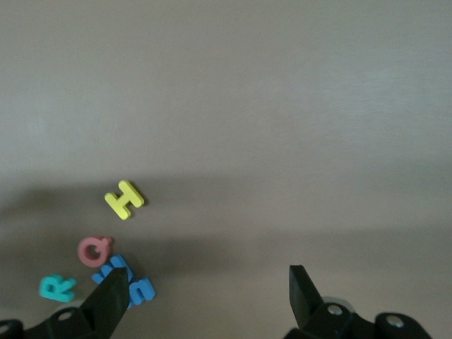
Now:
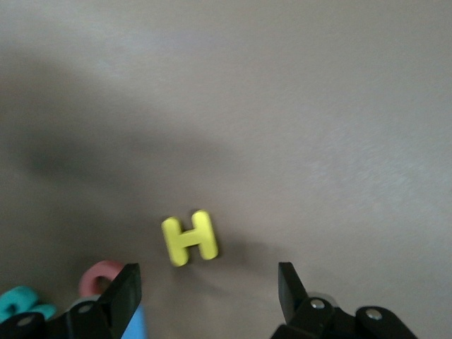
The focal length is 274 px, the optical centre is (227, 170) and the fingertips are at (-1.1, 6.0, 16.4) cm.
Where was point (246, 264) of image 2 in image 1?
[171, 202]
